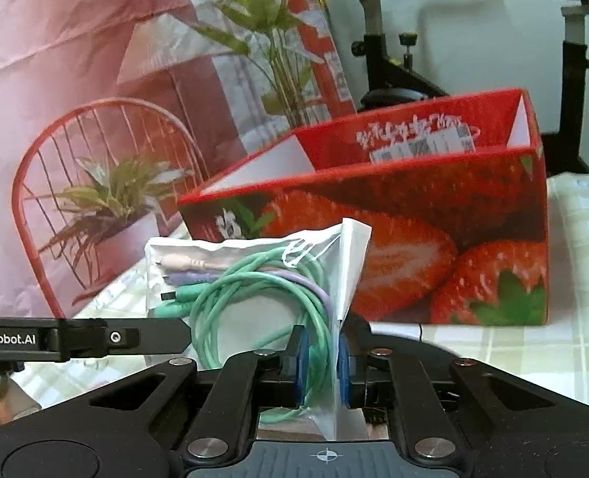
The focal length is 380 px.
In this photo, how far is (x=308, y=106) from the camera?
0.977m

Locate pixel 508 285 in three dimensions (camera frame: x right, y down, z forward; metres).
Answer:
(0.138, 0.030, 0.222)

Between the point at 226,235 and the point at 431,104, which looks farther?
the point at 431,104

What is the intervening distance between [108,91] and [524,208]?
0.728 metres

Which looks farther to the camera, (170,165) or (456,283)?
(170,165)

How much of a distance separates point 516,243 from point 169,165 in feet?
2.285

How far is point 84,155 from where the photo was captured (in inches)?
25.11

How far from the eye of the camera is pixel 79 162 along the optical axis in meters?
0.633

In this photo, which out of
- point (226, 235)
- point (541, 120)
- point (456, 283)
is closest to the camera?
point (456, 283)

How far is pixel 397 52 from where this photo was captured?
3.390 ft

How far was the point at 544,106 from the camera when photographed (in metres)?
0.987

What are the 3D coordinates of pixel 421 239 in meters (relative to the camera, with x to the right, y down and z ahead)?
(0.082, 0.000, 0.239)

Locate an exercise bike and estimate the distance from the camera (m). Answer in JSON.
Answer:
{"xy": [375, 60], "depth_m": 1.060}

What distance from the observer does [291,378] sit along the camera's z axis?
92 mm

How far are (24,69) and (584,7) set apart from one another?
1.170m

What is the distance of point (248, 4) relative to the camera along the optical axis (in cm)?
82.4

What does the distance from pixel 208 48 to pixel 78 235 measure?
0.486m

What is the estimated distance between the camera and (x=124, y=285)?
583mm
